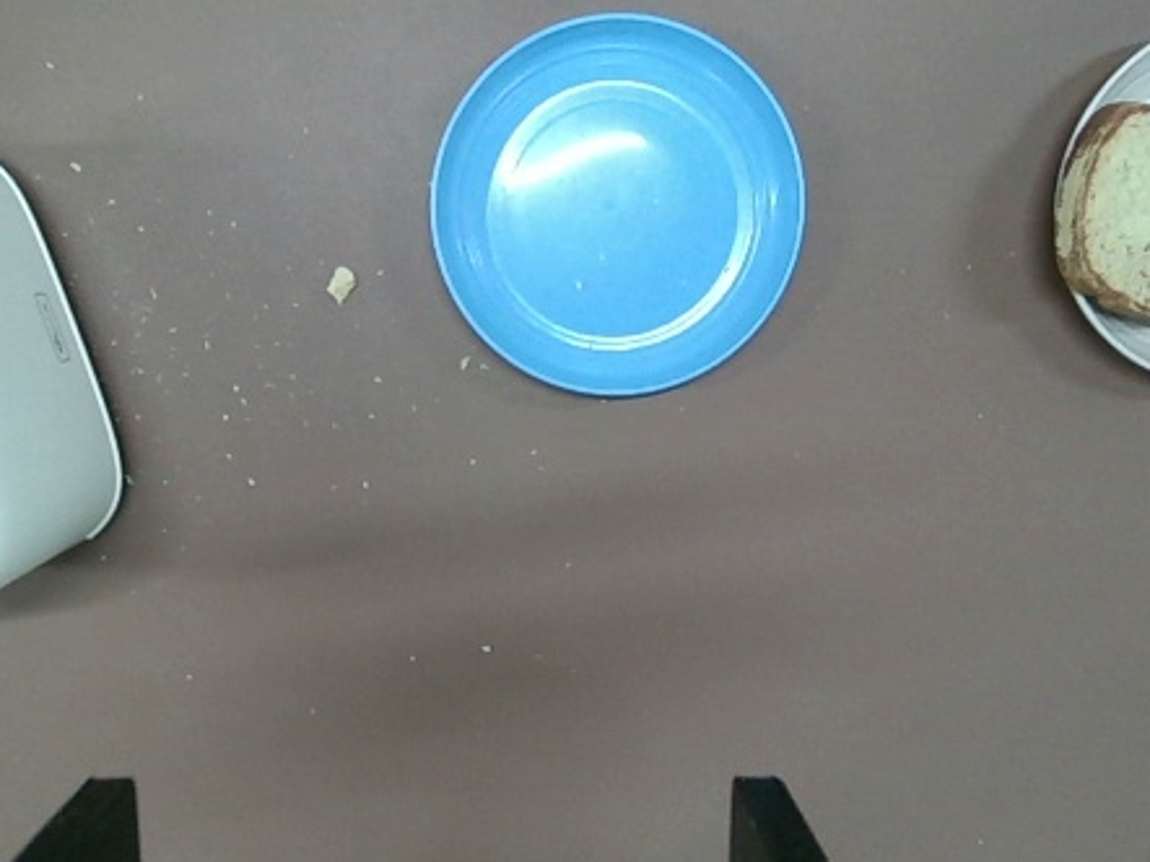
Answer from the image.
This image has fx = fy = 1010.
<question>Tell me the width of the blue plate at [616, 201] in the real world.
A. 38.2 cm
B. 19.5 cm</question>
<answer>B. 19.5 cm</answer>
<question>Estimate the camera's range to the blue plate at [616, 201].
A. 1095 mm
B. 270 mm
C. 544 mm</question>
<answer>C. 544 mm</answer>
